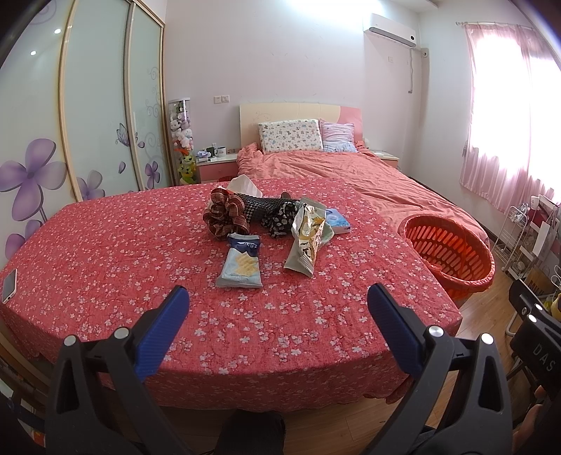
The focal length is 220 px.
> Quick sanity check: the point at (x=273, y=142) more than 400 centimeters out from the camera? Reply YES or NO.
NO
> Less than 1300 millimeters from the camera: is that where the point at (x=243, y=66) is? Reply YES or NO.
NO
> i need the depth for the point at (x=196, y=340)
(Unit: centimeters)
about 21.1 centimeters
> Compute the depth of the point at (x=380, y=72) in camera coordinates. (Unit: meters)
about 2.032 meters
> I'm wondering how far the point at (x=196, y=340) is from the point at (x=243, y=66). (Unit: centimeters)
about 252.0 centimeters
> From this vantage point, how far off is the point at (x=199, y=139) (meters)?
about 2.169 meters
